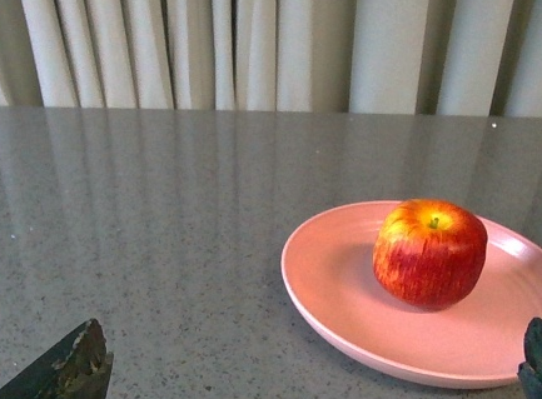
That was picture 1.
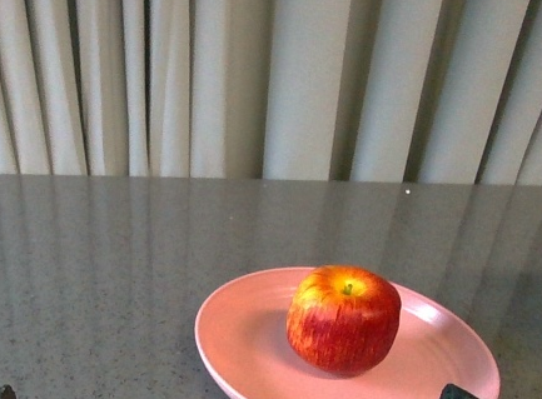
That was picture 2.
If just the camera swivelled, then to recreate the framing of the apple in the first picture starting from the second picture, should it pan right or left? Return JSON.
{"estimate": "left"}
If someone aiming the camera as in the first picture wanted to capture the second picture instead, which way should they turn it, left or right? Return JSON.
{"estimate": "right"}
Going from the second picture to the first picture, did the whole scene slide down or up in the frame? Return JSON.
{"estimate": "up"}
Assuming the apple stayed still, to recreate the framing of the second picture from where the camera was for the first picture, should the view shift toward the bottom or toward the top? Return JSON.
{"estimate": "toward the top"}
